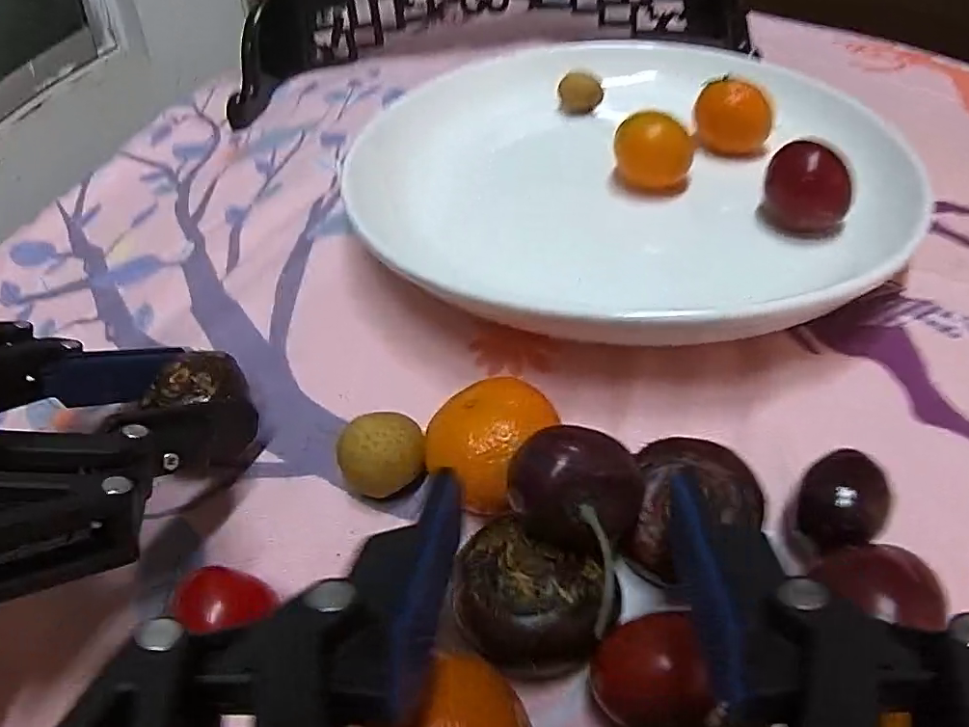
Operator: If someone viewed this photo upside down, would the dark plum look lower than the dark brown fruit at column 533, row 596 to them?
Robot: yes
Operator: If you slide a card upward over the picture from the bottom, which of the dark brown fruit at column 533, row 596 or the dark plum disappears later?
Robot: the dark plum
